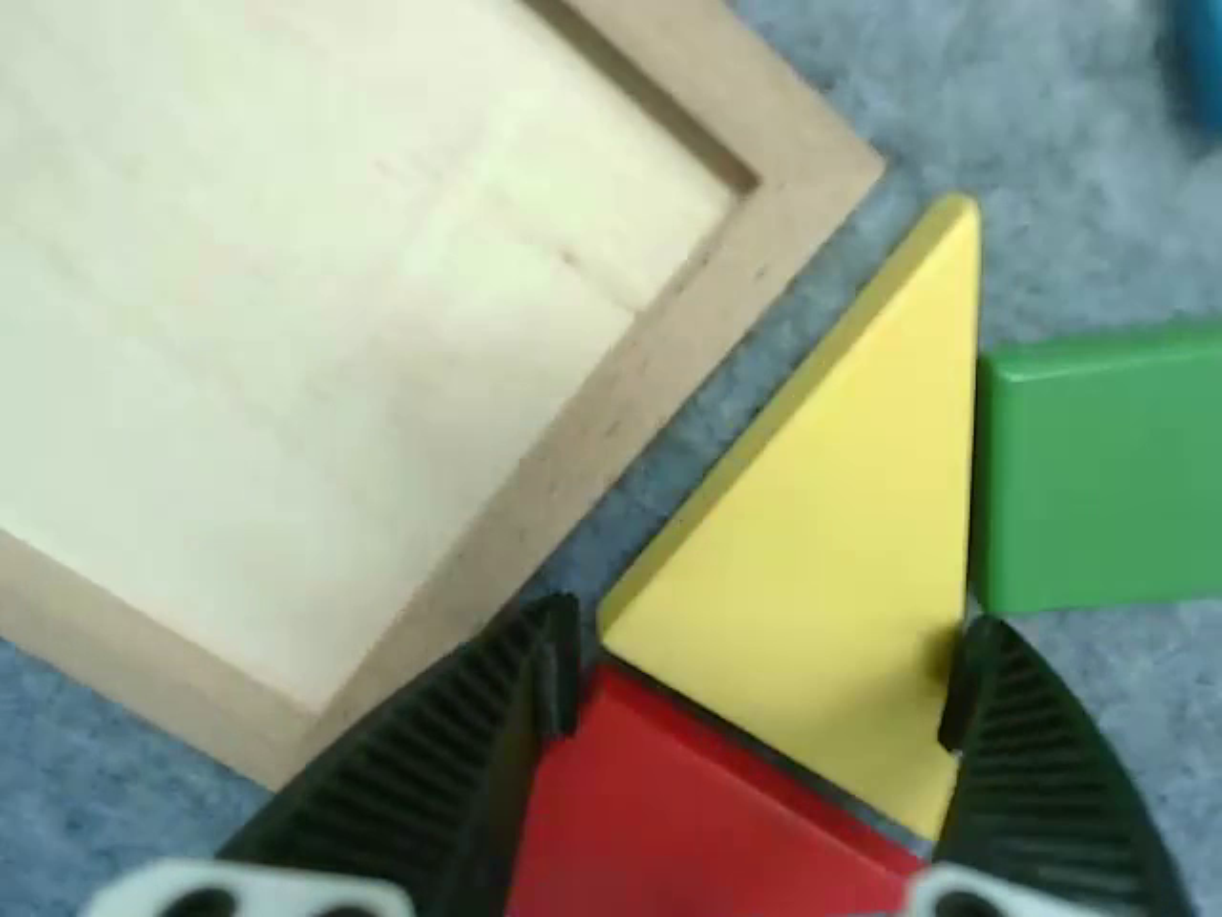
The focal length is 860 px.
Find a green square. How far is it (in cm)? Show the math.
Position in the image: (1096, 470)
Endpoints: (1095, 333), (1095, 606)
Apparent size = 606 − 333 = 273 px
Physical size ≈ 3.6 cm
Depth = focal length × physical size ÷ apparent size = 860 × 3.6 ÷ 273 = 11.3 cm
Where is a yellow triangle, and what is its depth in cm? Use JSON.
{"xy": [839, 533], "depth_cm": 11.1}
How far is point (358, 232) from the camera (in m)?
0.104
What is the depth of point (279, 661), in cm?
13.0
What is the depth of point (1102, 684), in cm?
13.0
